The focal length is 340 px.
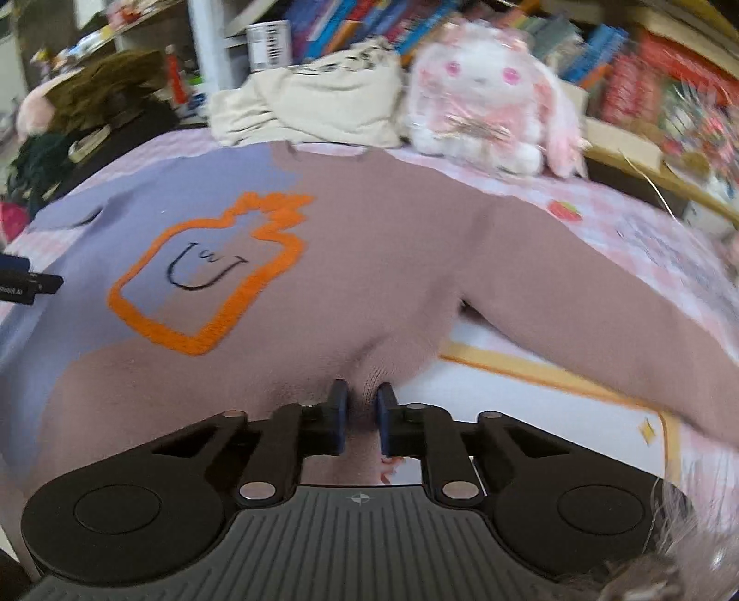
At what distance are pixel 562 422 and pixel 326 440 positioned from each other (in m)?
0.133

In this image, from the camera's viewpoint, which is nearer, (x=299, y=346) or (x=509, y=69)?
(x=299, y=346)

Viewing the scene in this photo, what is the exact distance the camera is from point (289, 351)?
0.167 meters

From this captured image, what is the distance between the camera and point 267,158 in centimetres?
36.9

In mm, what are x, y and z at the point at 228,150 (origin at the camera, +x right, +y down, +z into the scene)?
(-172, -207, 396)

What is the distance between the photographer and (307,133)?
41.7 cm

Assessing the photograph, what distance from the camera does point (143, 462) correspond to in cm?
5.8

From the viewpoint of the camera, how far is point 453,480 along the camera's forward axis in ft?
0.196

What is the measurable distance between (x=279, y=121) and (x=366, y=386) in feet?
1.418

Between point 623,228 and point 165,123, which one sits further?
point 165,123

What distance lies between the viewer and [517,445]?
0.069 meters

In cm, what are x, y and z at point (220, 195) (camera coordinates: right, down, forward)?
(-14.0, -11.4, 31.5)

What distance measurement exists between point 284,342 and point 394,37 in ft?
1.573

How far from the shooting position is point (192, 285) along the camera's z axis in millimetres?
226

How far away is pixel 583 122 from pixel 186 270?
1.578 ft

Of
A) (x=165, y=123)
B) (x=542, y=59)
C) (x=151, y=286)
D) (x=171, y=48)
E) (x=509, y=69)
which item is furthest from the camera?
(x=165, y=123)

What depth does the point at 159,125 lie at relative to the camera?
57.7 cm

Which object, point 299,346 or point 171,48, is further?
point 171,48

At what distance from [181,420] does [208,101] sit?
0.561m

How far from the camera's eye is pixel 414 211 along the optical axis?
0.272 metres

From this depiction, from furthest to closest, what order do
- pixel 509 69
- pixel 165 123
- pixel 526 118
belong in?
pixel 165 123 > pixel 526 118 > pixel 509 69

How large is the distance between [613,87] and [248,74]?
2.071ft

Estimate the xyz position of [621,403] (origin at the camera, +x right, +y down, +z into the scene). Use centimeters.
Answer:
(15.2, 5.5, 15.1)
